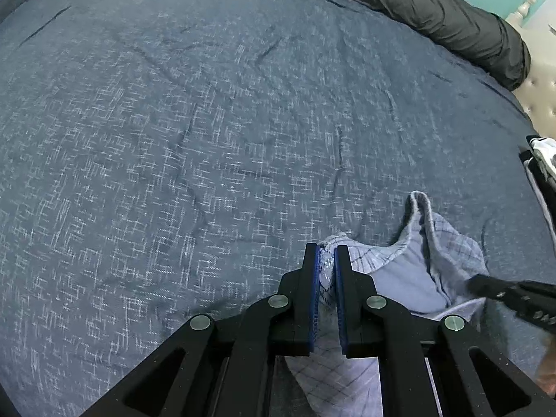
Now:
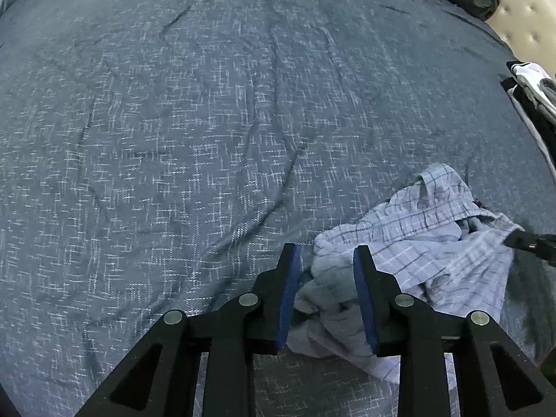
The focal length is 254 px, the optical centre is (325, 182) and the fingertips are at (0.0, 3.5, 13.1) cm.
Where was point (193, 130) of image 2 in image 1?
[293, 163]
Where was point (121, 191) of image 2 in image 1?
[224, 200]
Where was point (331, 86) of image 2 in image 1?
[394, 147]
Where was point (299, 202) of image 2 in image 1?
[368, 237]
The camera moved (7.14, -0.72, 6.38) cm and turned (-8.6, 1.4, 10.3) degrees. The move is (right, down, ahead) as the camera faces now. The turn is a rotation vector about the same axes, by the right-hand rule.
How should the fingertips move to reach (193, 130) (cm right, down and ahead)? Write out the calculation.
Match in image 1: (293, 163)
Lens distortion: too large to triangulate
Depth ≈ 20.6 cm
Right of the camera ≈ -12.0 cm
Down from the camera ≈ -4.7 cm
Offset = (right, down, depth) − fingertips = (-12.0, -4.7, 20.6) − (0.0, 3.5, 13.1) = (-12.0, -8.2, 7.5) cm
Between the fingers? no
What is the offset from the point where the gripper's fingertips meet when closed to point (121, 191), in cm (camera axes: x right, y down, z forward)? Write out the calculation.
Match in image 1: (224, 200)
Lens distortion: too large to triangulate
Depth ≈ 16.1 cm
Right of the camera ≈ -16.9 cm
Down from the camera ≈ 0.8 cm
Offset = (right, down, depth) − fingertips = (-16.9, 0.8, 16.1) − (0.0, 3.5, 13.1) = (-16.9, -2.7, 3.0) cm
Between the fingers? no
